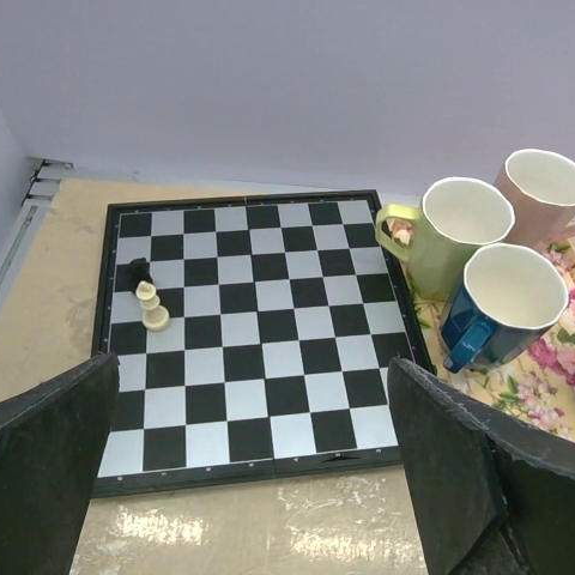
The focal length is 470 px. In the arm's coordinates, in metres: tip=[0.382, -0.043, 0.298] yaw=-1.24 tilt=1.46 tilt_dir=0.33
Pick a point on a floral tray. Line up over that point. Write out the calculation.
Floral tray: pixel (558, 359)
Spot straight below the gripper: (258, 523)
Offset right in the picture ≈ 0.299 m
Offset up in the picture ≈ 0.147 m
Picture right, in the arm's axes = (cos(yaw), sin(yaw)) = (cos(-1.24), sin(-1.24)) = (0.325, -0.946)
Picture up, in the arm's axes = (-sin(yaw), cos(yaw)) = (0.946, 0.325)
Move = offset right × picture right + offset up × picture up = 0.299 × (0.325, -0.946) + 0.147 × (0.946, 0.325) = (0.236, -0.235) m
Target = tip + move = (0.382, -0.043) + (0.236, -0.235) = (0.618, -0.278) m
Distance to move = √(0.236² + (-0.235)²) = 0.333 m
Already lined up (within 0.02 m)? 0.333 ≥ 0.02, so no
